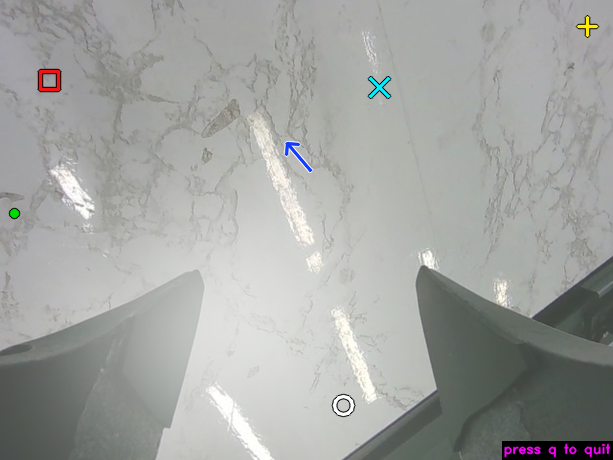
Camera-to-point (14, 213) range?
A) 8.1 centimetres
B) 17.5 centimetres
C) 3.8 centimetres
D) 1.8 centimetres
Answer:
B)
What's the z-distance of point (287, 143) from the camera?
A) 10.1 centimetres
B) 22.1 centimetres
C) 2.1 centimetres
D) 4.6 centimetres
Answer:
B)
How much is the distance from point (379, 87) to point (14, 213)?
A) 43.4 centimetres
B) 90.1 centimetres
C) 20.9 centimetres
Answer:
C)
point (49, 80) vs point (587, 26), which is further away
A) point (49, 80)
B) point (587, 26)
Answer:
B)
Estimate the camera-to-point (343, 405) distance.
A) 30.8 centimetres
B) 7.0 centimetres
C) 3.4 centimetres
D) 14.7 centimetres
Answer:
A)
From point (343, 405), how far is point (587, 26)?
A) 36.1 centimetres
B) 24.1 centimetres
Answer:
A)
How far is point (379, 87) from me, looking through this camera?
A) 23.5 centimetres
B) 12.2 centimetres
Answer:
A)
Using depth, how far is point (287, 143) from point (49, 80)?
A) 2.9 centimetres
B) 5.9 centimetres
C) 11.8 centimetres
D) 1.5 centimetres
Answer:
C)
